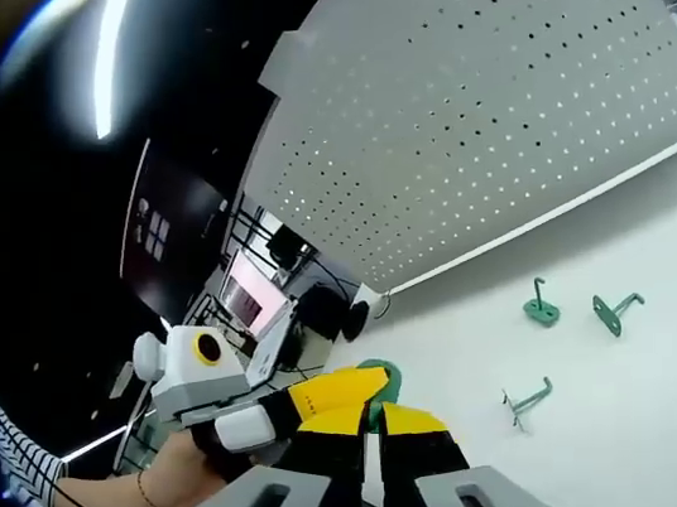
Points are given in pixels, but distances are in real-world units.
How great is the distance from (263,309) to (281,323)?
0.326 feet

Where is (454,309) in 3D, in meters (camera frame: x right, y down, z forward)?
(0.162, 0.078, 0.344)

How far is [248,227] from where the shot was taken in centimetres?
551.1

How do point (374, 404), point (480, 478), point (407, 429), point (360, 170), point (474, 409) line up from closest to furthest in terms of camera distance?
point (480, 478) < point (407, 429) < point (374, 404) < point (474, 409) < point (360, 170)

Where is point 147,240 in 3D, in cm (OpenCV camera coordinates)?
(-63.1, -6.0, 71.2)

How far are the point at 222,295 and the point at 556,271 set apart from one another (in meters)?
0.994

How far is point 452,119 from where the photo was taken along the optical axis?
0.257 m

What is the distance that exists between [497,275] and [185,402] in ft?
1.196

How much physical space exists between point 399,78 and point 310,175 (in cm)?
21.1

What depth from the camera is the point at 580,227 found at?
216mm

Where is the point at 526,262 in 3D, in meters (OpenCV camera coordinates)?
(0.231, 0.007, 0.272)

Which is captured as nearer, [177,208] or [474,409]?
[474,409]

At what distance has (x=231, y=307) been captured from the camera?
94.1 cm

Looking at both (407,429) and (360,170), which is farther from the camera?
(360,170)

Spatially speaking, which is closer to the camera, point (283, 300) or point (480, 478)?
point (480, 478)

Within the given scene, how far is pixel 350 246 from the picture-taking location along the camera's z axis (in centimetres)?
49.4

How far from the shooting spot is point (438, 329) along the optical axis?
1.125 ft

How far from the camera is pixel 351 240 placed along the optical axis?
48.1 cm

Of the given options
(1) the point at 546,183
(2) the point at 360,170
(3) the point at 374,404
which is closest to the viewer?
(3) the point at 374,404

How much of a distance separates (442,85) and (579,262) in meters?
0.242

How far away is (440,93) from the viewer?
24.2 centimetres

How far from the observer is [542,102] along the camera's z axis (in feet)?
0.613

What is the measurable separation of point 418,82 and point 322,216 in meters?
0.280
